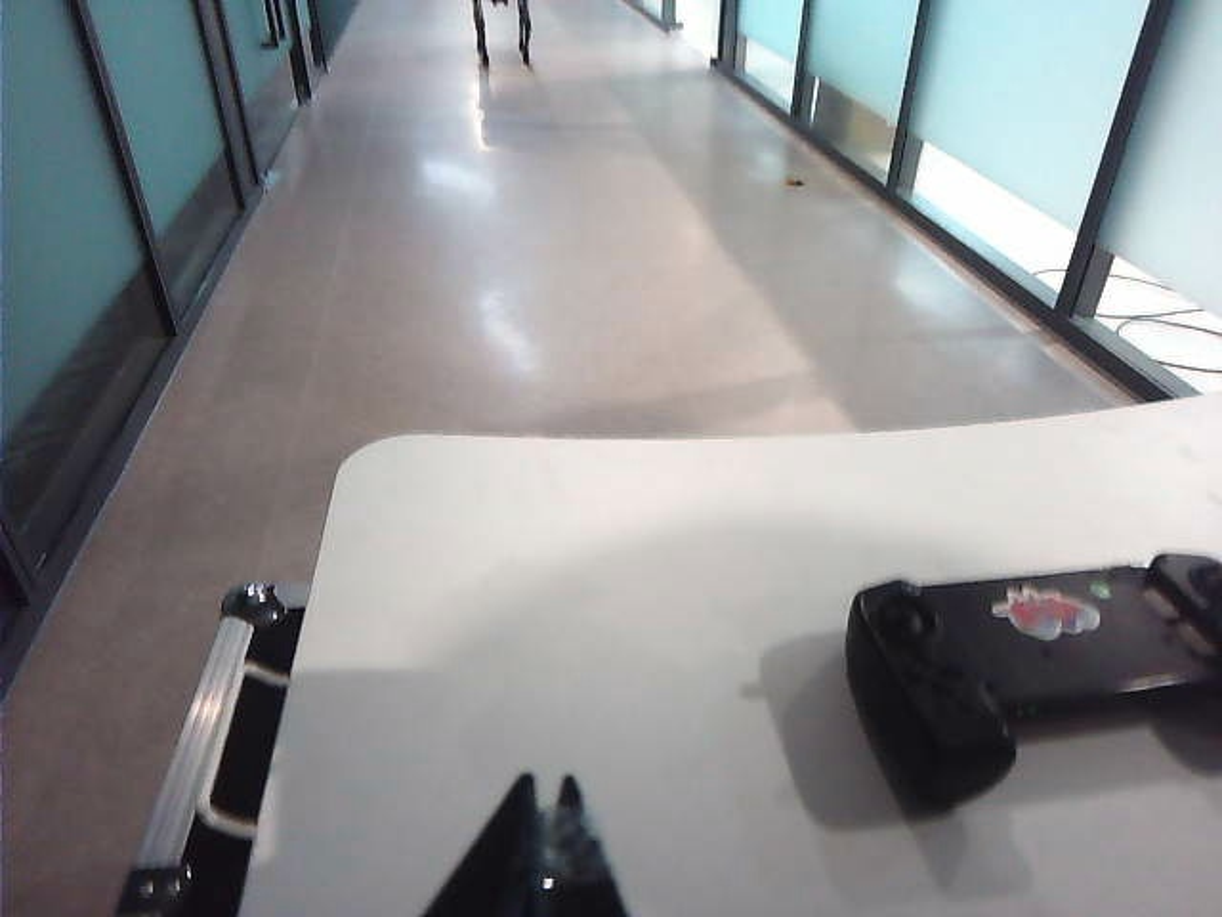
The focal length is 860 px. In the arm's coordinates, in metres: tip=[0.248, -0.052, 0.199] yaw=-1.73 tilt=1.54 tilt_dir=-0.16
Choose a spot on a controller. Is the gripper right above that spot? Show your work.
Controller: pixel (961, 660)
Spot straight below the gripper: below the picture
Error right in the picture ≈ 0.155 m
Error up in the picture ≈ 0.234 m
Picture right, in the arm's axes = (cos(yaw), sin(yaw)) = (cos(-1.73), sin(-1.73)) = (-0.159, -0.987)
Picture up, in the arm's axes = (-sin(yaw), cos(yaw)) = (0.987, -0.159)
Move = error right × picture right + error up × picture up = 0.155 × (-0.159, -0.987) + 0.234 × (0.987, -0.159) = (0.206, -0.190) m
Goal = tip + move = (0.248, -0.052) + (0.206, -0.190) = (0.454, -0.242) m
Distance to move = √(0.206² + (-0.190)²) = 0.280 m
Lined up (within 0.02 m)? 0.280 ≥ 0.02, so no
